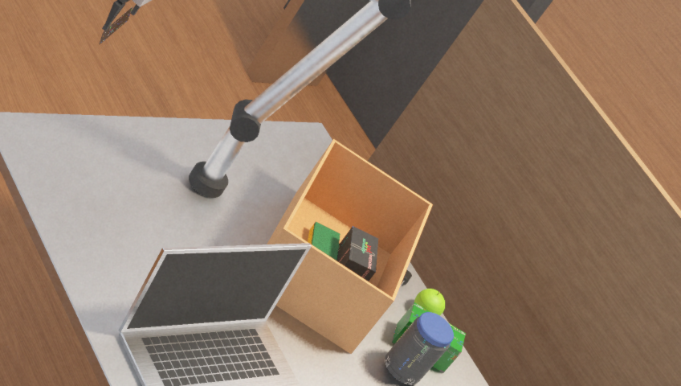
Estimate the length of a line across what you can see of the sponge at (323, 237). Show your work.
Actual span ≈ 7.3 cm
Edges: (310, 229), (338, 247)
Apparent span = √((338 − 310)² + (247 − 229)²) = 33 px
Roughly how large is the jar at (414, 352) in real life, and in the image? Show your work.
Actual span ≈ 15.6 cm
Edges: (394, 377), (443, 319)
Apparent span = √((443 − 394)² + (377 − 319)²) = 76 px
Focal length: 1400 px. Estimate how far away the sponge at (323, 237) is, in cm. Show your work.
Distance = focal length × actual span ÷ apparent span = 1400 × 7.3 ÷ 33 = 309.7 cm
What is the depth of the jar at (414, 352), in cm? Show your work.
Distance = focal length × actual span ÷ apparent span = 1400 × 15.6 ÷ 76 = 287.4 cm
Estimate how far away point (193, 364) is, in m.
2.573
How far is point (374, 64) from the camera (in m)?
4.664
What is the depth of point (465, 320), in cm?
340.2
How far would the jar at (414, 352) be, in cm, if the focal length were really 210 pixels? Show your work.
Distance = focal length × actual span ÷ apparent span = 210 × 15.6 ÷ 76 = 43.1 cm
